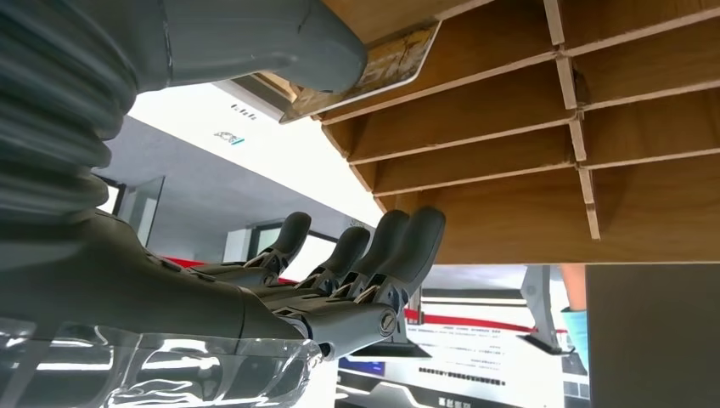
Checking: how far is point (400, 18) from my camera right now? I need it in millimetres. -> About 127 mm
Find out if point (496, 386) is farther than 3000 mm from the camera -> Yes
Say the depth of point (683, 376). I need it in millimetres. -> About 208 mm
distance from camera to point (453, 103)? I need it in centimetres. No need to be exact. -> About 16 cm
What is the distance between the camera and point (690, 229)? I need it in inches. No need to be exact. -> About 6 in
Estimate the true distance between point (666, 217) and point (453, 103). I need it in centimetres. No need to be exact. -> About 11 cm
